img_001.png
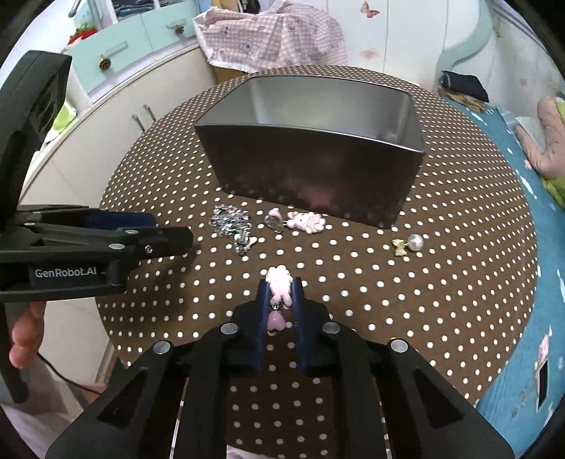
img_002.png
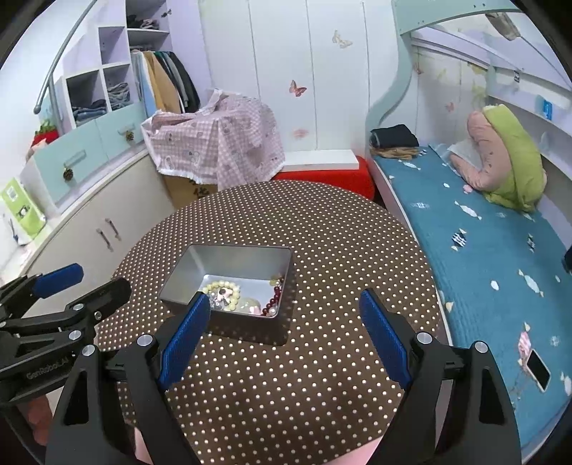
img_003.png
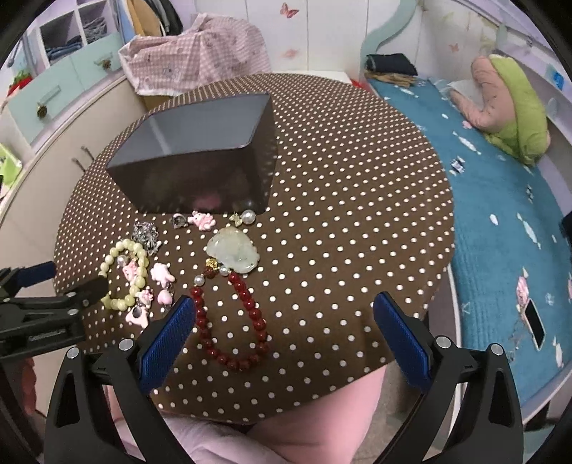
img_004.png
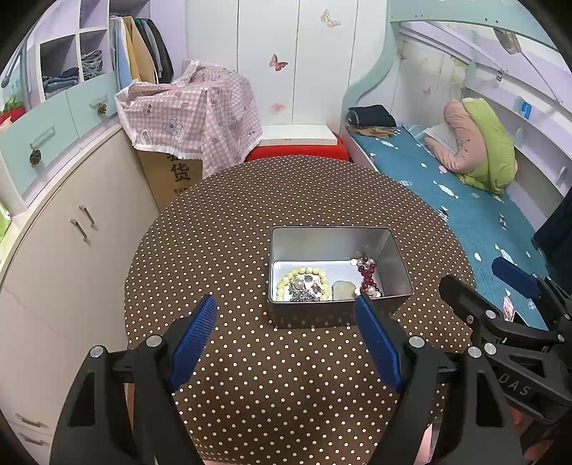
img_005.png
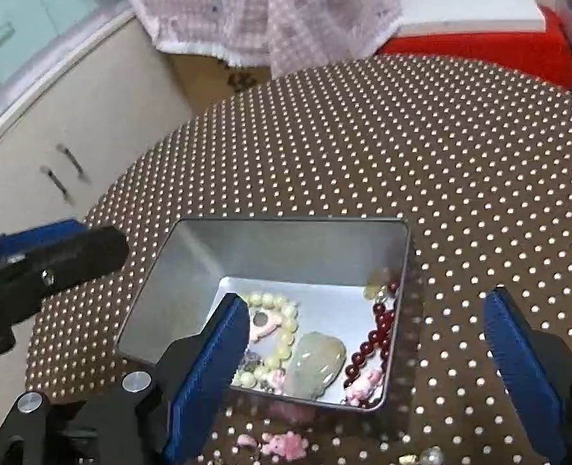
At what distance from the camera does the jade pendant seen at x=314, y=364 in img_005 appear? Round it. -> Close to 22 centimetres.
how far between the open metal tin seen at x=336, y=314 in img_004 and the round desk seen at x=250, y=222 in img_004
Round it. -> About 21 centimetres apart.
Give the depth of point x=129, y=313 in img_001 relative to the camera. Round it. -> It's 13 centimetres away.
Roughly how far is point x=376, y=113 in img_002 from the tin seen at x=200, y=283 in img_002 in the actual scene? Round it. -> Around 165 centimetres, point to point.
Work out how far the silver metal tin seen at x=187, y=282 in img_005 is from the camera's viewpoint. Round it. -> 26 centimetres.
